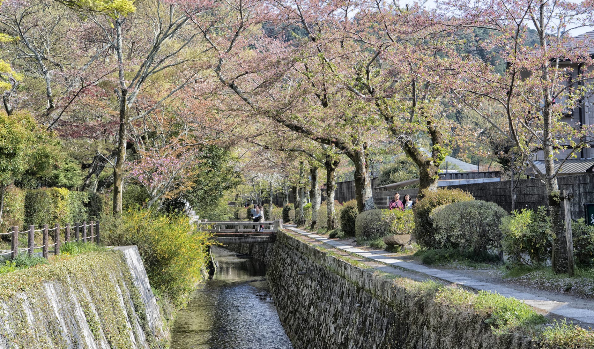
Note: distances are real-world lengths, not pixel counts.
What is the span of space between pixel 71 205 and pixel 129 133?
474 centimetres

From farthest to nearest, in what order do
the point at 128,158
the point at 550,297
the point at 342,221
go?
the point at 128,158 > the point at 342,221 > the point at 550,297

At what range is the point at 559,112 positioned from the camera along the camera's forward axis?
27.9 ft

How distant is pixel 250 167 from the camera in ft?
92.1

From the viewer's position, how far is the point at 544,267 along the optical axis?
8.14 metres

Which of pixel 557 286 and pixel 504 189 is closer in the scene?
pixel 557 286

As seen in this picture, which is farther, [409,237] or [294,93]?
[294,93]

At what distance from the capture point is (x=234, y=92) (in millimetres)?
18391

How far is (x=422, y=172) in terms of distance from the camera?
1386cm

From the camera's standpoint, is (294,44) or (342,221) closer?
(294,44)

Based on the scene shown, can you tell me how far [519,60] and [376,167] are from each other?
4038cm

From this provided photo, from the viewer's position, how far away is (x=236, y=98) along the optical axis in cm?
1947

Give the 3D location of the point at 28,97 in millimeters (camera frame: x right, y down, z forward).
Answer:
(-10650, -3060, 20016)

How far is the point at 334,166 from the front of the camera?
23.0 meters

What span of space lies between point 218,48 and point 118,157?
488 cm

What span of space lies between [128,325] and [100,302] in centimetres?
120

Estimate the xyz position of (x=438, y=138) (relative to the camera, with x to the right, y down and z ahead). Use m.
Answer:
(3.80, -0.96, 13.50)

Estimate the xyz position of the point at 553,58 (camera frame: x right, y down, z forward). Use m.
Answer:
(5.31, -2.40, 10.44)

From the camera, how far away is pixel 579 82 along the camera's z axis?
660 inches

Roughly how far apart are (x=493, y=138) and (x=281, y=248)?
18137 millimetres

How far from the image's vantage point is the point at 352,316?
895 cm

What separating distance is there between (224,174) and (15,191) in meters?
10.3

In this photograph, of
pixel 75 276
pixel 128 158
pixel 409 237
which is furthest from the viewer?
pixel 128 158
